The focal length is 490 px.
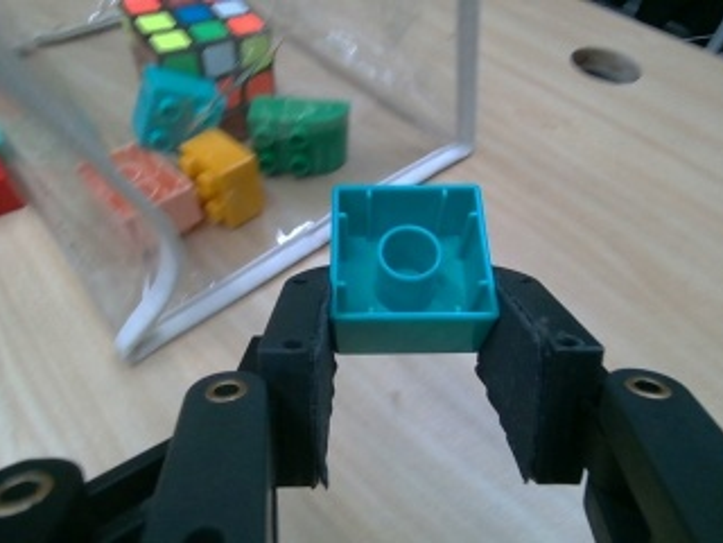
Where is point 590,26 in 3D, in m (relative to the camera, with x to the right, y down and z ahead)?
(0.181, -0.194, 0.384)

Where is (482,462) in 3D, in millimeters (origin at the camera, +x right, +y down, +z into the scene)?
(42, 66, 170)

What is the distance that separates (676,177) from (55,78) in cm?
36.7

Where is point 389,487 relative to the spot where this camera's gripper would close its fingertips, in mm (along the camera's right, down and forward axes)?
(-1, 65, 51)

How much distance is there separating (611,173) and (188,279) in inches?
9.03

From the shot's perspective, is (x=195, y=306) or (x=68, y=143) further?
(x=195, y=306)

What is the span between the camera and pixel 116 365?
0.18 m

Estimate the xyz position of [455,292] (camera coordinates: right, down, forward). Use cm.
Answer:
(1.8, 0.4, 9.4)

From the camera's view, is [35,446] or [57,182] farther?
[57,182]

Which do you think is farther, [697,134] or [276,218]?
[697,134]

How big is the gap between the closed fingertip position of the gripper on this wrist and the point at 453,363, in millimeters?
90

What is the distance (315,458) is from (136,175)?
0.605 feet

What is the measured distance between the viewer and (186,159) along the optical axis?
215 millimetres

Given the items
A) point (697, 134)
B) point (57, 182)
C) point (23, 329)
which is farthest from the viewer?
point (697, 134)

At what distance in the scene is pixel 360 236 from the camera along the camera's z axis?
100 millimetres

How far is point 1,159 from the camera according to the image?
0.24 meters

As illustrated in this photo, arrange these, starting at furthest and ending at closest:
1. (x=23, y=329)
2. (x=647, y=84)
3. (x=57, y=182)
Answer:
(x=647, y=84) → (x=57, y=182) → (x=23, y=329)

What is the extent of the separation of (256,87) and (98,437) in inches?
6.85

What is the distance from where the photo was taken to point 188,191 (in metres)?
0.21

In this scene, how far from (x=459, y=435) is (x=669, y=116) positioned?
0.27 meters

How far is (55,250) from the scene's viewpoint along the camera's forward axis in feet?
0.71

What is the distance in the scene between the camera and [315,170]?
0.25m

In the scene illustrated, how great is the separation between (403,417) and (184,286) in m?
0.10

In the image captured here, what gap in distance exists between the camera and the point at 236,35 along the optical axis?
0.23m

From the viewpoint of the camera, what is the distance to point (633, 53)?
1.183 ft

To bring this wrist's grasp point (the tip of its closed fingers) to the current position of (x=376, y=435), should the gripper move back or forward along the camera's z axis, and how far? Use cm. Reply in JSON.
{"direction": "forward", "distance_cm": 6.2}

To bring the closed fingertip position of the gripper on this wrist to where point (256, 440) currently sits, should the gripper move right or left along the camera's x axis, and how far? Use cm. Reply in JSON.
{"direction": "left", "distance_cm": 2.2}
